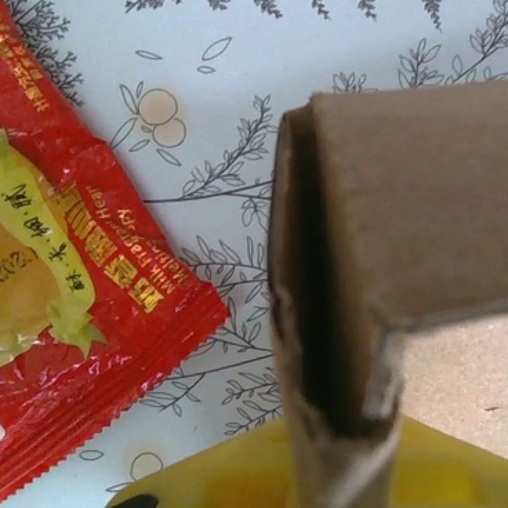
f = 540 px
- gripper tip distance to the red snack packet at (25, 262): 8.8 cm
